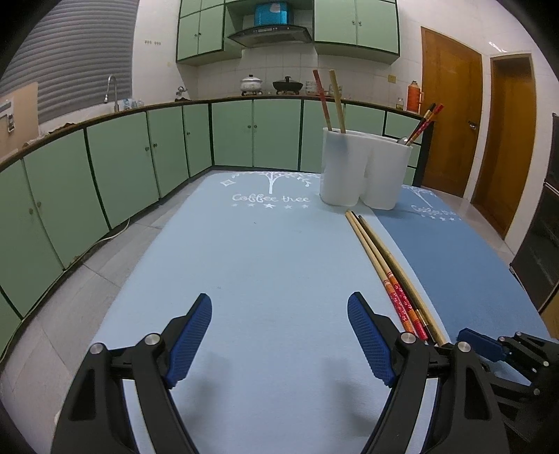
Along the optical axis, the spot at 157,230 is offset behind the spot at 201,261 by 96.0 centimetres.
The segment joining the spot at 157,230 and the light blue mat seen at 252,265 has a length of 121.5 centimetres.
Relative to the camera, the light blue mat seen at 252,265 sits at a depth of 22.1 centimetres.
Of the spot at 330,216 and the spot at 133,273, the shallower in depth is the spot at 133,273.
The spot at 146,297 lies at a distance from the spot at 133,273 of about 4.5 centimetres.
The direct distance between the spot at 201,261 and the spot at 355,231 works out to 20.0 centimetres.
